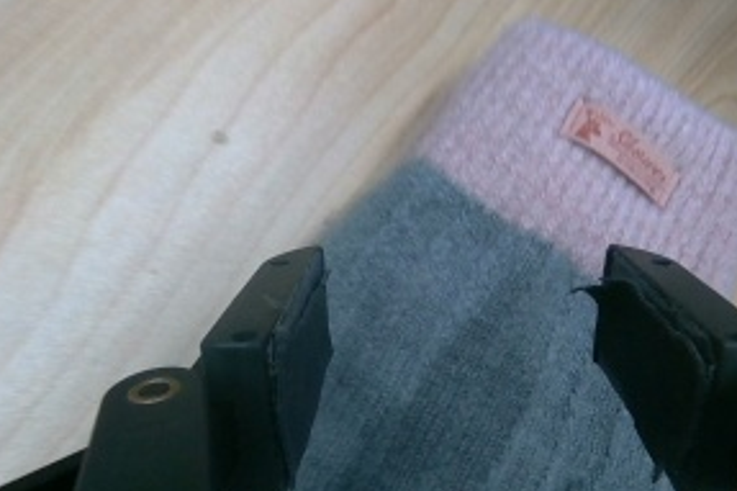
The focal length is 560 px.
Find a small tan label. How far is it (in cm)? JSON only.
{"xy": [620, 152], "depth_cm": 13.1}
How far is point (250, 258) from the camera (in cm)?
14.3
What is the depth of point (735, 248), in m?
0.139
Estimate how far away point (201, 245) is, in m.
0.142
